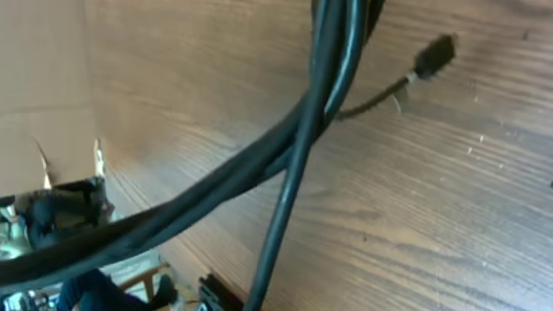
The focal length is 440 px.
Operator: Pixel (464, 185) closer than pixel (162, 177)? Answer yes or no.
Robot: Yes.
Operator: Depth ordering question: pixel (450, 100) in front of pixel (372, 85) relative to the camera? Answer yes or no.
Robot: Yes.
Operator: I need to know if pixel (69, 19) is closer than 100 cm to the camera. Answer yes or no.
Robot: Yes.
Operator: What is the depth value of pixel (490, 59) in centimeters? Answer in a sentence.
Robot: Pixel (490, 59) has a depth from the camera of 25.5 cm.
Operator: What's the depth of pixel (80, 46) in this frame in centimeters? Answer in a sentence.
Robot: Pixel (80, 46) sits 77.3 cm from the camera.
